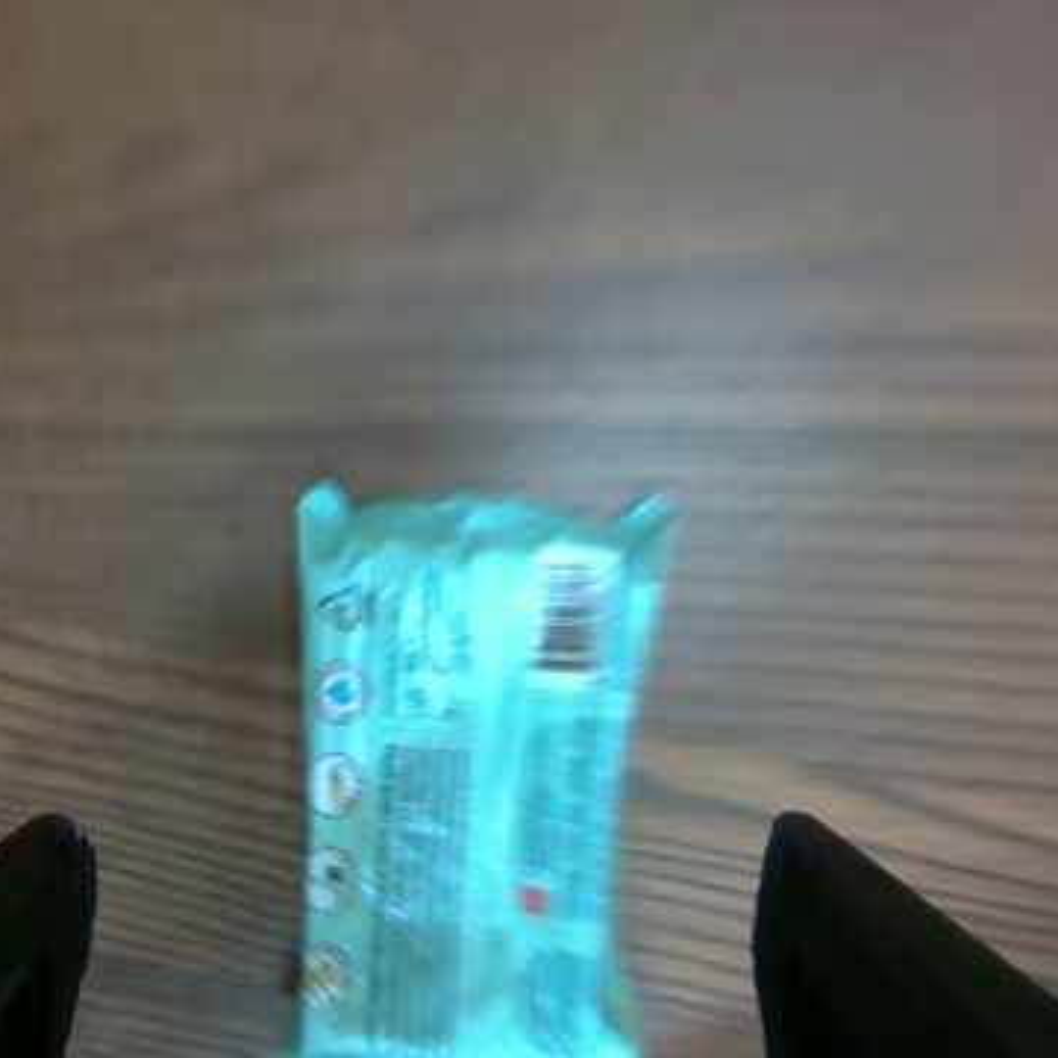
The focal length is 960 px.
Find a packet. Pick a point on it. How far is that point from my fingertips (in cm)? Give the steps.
Where the fingertips would meet: pixel (402, 870), depth ≈ 9.5 cm
Packet: pixel (483, 598), depth ≈ 20.3 cm
Ahead = object depth − fingertip depth = 20.3 − 9.5 = 10.8 cm
Right of the fingertips ≈ 1.6 cm
Down from the fingertips ≈ -2.0 cm
Straight-line distance = √(ahead² + right² + down²) = √(10.8² + 1.6² + (-2.0)²) = 11.1 cm
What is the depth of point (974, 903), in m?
0.217
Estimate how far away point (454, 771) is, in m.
0.198
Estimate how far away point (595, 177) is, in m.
0.222
